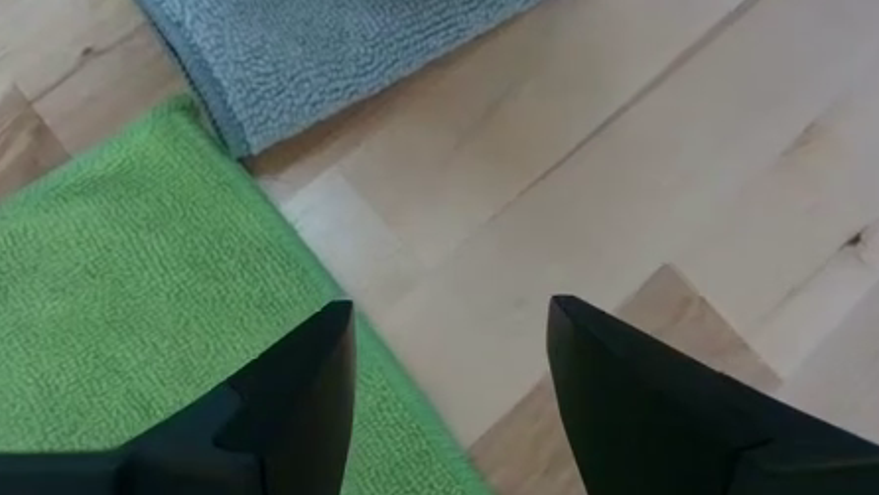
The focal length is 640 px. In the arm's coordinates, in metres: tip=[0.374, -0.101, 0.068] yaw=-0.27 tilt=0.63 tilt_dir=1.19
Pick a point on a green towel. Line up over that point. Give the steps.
Green towel: pixel (79, 306)
Where the gripper would land: (407, 354)
Gap right in the image ≈ -0.092 m
Gap up in the image ≈ 0.013 m
Image right, in the arm's axes = (cos(yaw), sin(yaw)) = (cos(-0.27), sin(-0.27)) = (0.964, -0.267)
Image up, in the arm's axes = (-sin(yaw), cos(yaw)) = (0.267, 0.964)
Move = gap right * image right + gap up * image up = -0.092 * (0.964, -0.267) + 0.013 * (0.267, 0.964) = (-0.085, 0.037) m
New position = tip + move = (0.374, -0.101) + (-0.085, 0.037) = (0.289, -0.064) m
Length of the move = sqrt((-0.085)^2 + 0.037^2) = 0.093 m
Lined up already (within 0.02 m)? 0.093 >= 0.02, so no
